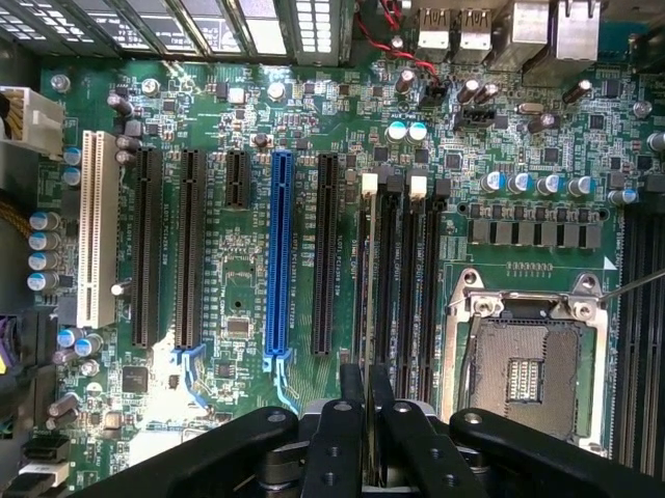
Query: How far is the motherboard near x=239, y=125 from where the picture was taken, in cm? Tell me briefly.
Result: Looks like 18.9 cm.
Query: What distance separates the bare CPU socket near x=524, y=364 from the spot at pixel x=435, y=106, in cm? Tell me briefly.
Result: ~12.7 cm
Query: What is the depth value of the bare CPU socket near x=524, y=364, in cm? Tell me briefly.
Result: Roughly 18.9 cm.
Query: I want to know how far the spot at pixel x=389, y=66 is from the camera. Measure in cm. Tell me briefly.
Result: It's 18.9 cm away.
